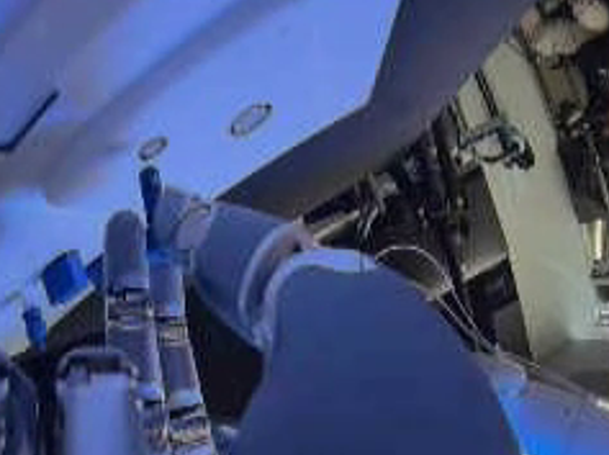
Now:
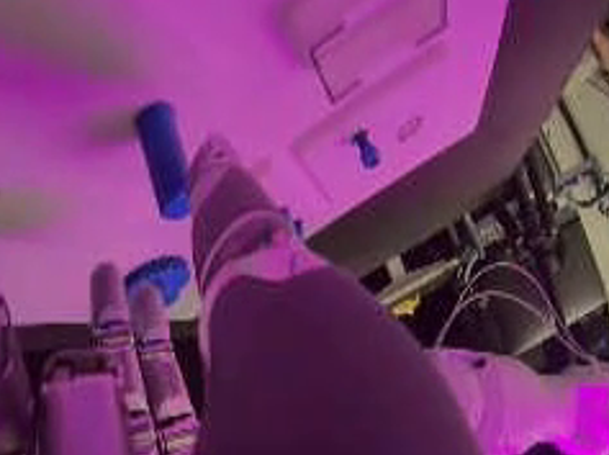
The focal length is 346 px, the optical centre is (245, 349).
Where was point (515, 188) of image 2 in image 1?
[417, 147]
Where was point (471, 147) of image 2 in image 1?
[366, 118]
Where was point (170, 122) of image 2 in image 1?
out of view
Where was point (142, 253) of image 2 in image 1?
out of view
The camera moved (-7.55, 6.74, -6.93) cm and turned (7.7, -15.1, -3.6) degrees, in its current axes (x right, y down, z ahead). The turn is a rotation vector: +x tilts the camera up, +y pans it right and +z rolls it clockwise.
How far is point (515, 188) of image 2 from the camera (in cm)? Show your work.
In image 1: (417, 147)
Lens distortion: too large to triangulate
Depth ≈ 53.3 cm
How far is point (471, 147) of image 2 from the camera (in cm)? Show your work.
In image 1: (366, 118)
Lens distortion: too large to triangulate
Depth ≈ 32.4 cm
